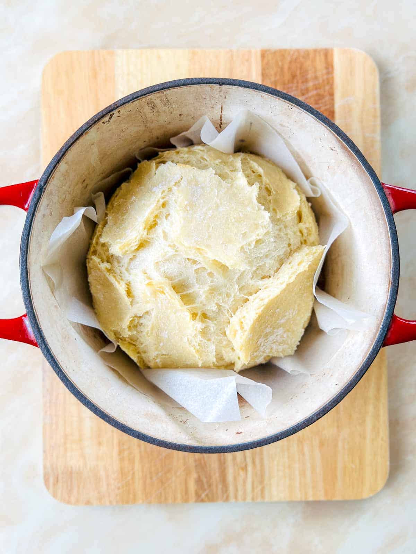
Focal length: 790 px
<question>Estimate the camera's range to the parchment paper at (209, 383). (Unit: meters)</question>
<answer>I'd estimate 0.556 meters.</answer>
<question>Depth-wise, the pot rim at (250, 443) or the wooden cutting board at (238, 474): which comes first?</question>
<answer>I'd say the pot rim.</answer>
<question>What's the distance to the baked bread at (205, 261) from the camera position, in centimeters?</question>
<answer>About 55.1 centimeters from the camera.</answer>
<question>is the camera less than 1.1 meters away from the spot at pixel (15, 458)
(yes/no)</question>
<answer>yes</answer>
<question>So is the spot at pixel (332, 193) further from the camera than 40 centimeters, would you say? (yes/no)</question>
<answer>yes</answer>
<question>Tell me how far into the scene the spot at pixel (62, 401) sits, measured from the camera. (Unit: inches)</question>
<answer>Approximately 25.1 inches.</answer>
